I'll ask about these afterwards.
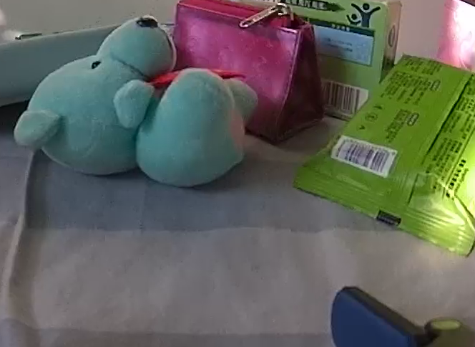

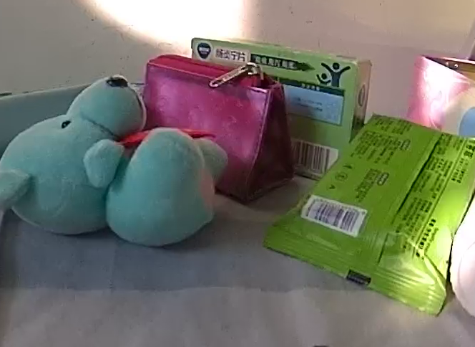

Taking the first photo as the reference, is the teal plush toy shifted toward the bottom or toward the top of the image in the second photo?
toward the bottom

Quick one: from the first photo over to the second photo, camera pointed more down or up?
up

